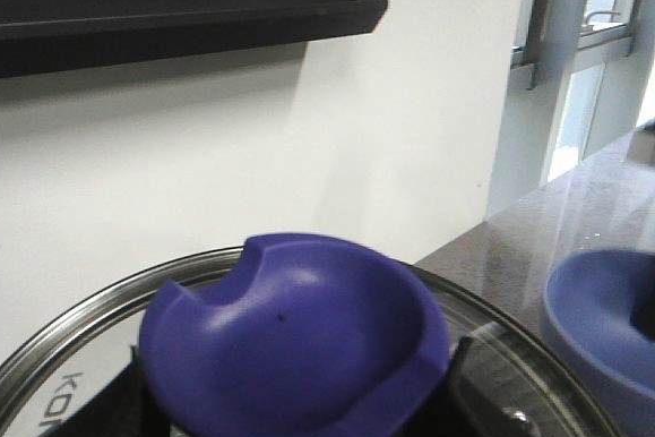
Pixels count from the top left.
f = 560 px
the light blue bowl at (595, 290) side relative to gripper (left/right): Right.
TCP advance needed to reach the light blue bowl at (595, 290): 26 centimeters.
